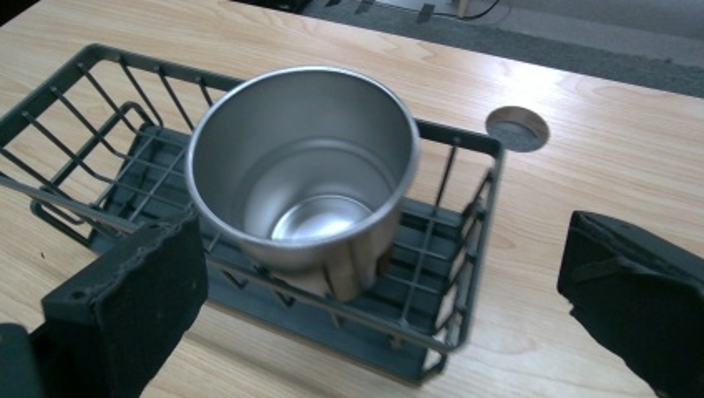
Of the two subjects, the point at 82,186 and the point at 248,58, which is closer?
the point at 82,186

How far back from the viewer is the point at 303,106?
0.514ft

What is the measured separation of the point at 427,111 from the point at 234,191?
0.202m

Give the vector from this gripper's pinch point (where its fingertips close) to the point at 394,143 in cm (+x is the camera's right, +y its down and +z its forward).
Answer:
(0.8, -2.9, 3.3)

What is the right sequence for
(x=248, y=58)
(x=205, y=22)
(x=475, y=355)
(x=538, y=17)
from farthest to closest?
(x=538, y=17) > (x=205, y=22) > (x=248, y=58) > (x=475, y=355)

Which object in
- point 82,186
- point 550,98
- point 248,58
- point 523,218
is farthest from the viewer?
point 248,58

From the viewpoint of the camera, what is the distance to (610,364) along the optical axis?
7.82 inches

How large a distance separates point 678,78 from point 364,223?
1.644 m

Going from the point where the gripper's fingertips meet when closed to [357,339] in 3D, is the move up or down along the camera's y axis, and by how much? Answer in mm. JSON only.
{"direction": "down", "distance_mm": 70}

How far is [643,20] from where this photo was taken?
1.365 metres

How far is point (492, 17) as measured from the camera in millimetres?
1451

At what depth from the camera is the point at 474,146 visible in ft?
0.521

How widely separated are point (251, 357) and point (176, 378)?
0.043 m

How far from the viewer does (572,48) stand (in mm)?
1330

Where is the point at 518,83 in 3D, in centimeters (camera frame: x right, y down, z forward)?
(14.8, -10.2, 31.8)

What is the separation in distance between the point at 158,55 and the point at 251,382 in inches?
12.99

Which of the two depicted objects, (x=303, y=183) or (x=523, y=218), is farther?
(x=523, y=218)

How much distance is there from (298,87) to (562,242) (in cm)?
19.9

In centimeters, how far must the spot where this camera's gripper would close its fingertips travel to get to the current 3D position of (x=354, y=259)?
1.9

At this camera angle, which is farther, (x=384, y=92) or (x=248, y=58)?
(x=248, y=58)

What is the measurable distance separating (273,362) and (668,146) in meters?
0.325

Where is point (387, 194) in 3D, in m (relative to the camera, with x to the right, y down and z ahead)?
(0.017, -0.002, 0.166)

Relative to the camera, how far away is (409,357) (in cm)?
19.1

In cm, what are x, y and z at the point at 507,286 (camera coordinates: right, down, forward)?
(9.7, 5.5, 22.5)

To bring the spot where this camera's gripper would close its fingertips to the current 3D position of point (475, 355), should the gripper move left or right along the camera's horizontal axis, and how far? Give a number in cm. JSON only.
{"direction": "right", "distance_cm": 6.2}

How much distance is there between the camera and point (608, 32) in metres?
1.365

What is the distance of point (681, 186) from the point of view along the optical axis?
255mm
